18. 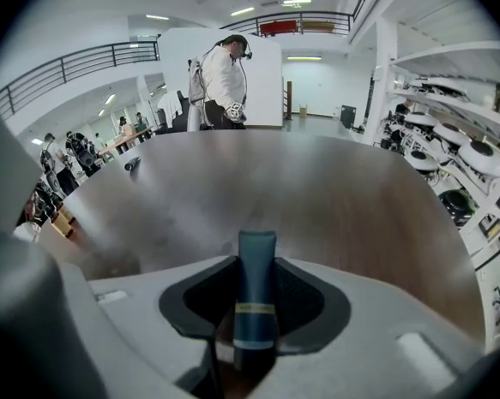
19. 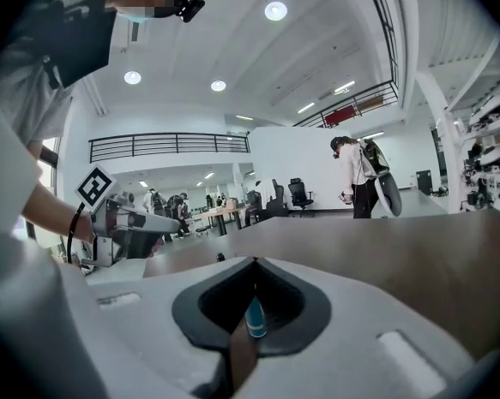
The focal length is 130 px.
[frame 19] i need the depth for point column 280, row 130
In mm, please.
3878 mm.

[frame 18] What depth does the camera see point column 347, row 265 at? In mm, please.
93 mm.

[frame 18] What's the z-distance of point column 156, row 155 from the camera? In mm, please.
358 mm.

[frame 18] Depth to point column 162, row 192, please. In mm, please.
203 mm.

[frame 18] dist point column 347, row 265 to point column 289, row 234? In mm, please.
63 mm.

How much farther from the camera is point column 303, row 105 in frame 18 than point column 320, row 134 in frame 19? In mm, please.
940 mm.

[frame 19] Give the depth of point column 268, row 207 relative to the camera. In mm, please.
2319 mm.

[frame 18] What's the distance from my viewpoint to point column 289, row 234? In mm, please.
126 mm.

